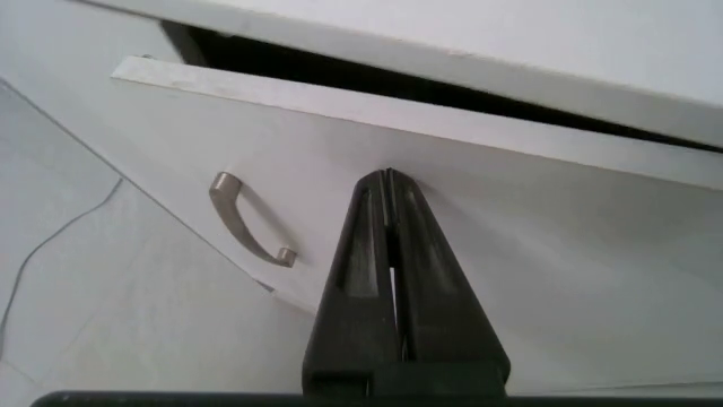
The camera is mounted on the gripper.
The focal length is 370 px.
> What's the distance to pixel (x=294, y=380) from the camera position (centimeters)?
Roughly 77.5 centimeters
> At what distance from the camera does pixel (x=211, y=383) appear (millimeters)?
Roughly 809 millimeters
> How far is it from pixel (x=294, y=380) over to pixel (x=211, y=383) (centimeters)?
Roughly 19.3 centimeters
